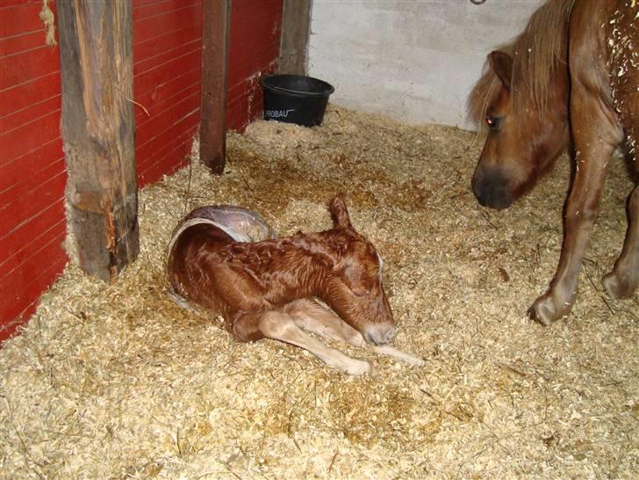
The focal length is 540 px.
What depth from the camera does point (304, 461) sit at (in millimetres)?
2488

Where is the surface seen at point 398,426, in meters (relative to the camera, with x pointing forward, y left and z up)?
(2.70, -0.40, -0.94)

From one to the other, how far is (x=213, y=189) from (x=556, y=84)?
2.64m

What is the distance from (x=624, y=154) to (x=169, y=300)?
5015 mm

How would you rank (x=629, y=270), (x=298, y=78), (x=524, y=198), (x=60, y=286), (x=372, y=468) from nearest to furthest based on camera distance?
(x=372, y=468), (x=60, y=286), (x=629, y=270), (x=524, y=198), (x=298, y=78)

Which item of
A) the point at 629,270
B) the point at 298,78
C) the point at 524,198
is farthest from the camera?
the point at 298,78

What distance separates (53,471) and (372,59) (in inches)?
215

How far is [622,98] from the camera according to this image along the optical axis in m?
2.87

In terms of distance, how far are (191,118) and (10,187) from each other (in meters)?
2.07

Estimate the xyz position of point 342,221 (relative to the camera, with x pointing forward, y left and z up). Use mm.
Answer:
(2938, -127, 98)

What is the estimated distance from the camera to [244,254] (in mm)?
3014

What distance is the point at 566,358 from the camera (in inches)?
128

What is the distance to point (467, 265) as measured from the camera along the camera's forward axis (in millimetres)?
3984

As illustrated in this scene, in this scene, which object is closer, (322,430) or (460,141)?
(322,430)

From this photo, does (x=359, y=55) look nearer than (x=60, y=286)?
No

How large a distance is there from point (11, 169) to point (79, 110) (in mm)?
432

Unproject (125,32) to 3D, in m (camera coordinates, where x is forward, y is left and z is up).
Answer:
(2.68, 0.96, 1.03)

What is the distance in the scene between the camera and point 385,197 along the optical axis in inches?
190

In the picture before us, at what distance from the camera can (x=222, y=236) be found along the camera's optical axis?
10.7 feet

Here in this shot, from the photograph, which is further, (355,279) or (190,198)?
(190,198)

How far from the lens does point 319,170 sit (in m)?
5.10

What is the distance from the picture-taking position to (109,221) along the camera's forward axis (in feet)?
9.81

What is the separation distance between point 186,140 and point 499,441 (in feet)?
10.6
